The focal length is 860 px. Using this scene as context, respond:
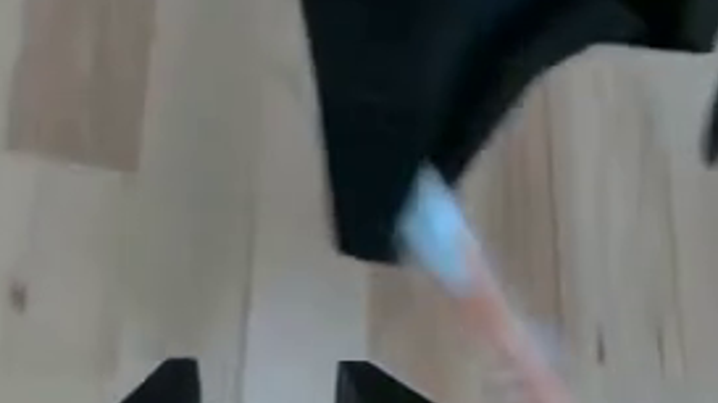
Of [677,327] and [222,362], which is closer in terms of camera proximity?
[222,362]

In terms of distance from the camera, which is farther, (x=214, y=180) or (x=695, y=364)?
(x=695, y=364)

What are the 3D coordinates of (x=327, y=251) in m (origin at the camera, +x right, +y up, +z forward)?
(-0.012, -0.018, 0.311)

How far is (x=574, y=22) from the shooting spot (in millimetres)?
204

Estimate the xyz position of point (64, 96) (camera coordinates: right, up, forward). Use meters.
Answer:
(-0.103, 0.037, 0.290)

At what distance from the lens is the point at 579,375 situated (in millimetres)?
336

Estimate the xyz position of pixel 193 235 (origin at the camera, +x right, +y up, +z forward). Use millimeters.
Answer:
(-58, -12, 293)

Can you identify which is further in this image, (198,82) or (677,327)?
(677,327)

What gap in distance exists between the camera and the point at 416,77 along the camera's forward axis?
0.188m

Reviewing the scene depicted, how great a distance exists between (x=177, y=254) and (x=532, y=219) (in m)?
0.141

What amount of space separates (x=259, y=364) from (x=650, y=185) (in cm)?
18.5

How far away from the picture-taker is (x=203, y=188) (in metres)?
0.300

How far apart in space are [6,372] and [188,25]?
144mm

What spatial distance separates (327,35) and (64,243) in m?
0.129

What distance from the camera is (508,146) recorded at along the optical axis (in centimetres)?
35.7

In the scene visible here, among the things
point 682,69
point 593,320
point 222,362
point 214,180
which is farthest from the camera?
point 682,69

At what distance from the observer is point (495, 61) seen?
0.662ft

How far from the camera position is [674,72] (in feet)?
1.325

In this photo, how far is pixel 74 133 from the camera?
288 mm

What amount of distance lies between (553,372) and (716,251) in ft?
0.316

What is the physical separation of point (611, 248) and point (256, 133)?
0.486 ft

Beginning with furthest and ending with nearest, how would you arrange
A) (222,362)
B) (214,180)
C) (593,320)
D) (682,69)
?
(682,69), (593,320), (214,180), (222,362)

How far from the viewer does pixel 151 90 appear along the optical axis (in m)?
0.304
